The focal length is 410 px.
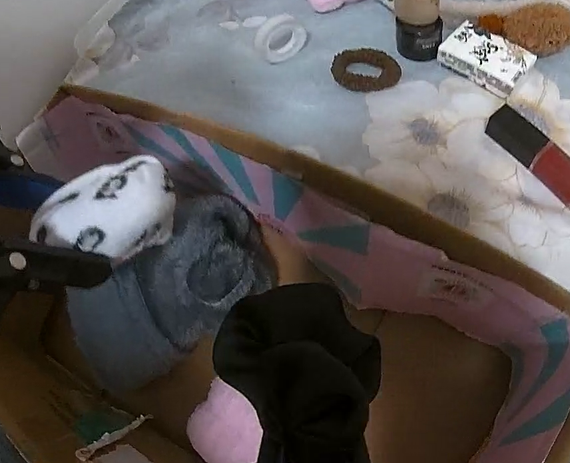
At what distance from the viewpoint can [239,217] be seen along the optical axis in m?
0.221

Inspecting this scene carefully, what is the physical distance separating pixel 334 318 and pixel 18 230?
251mm

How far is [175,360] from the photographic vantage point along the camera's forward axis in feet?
0.715

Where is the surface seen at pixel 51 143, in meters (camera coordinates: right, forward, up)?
(-0.137, 0.212, 0.059)

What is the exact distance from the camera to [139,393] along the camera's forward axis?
0.237 meters

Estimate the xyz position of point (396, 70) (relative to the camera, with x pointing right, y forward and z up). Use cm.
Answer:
(7.8, 27.6, 12.1)

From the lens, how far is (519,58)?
0.241 m

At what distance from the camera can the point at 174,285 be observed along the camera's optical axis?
8.28 inches

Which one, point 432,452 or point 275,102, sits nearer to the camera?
point 432,452

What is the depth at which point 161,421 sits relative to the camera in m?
0.229

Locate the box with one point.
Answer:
(543, 284)

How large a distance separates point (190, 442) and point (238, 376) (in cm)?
14.0

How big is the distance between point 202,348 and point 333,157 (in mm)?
147

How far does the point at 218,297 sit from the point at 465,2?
0.297m

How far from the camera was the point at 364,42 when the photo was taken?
29.5cm

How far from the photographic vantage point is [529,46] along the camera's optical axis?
0.803 ft

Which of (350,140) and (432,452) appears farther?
(350,140)

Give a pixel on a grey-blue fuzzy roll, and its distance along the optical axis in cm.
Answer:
[176,284], 21.1 cm
